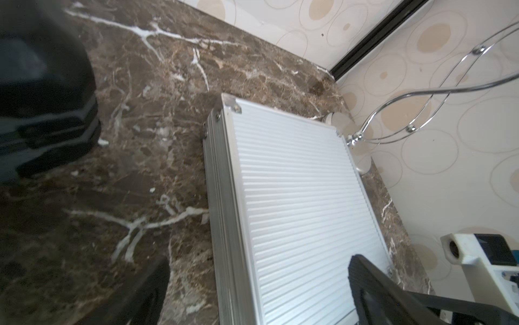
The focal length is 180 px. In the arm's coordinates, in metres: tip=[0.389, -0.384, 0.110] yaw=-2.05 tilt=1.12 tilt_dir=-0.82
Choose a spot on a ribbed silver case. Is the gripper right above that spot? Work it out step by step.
Ribbed silver case: pixel (292, 217)
Going straight down, the gripper lands at: (198, 271)
Offset right in the image ≈ 0.058 m
Offset up in the image ≈ 0.039 m
Image right, in the arm's axes = (cos(yaw), sin(yaw)) = (cos(-2.05), sin(-2.05)) = (-0.461, -0.887)
Image up, in the arm's axes = (-sin(yaw), cos(yaw)) = (0.887, -0.461)
Move = offset right * image right + offset up * image up = 0.058 * (-0.461, -0.887) + 0.039 * (0.887, -0.461) = (0.008, -0.069) m
New position = tip + move = (0.389, -0.384) + (0.008, -0.069) = (0.397, -0.453) m
Length of the move = sqrt(0.008^2 + (-0.069)^2) = 0.069 m
Lined up (within 0.02 m)? 0.069 >= 0.02, so no
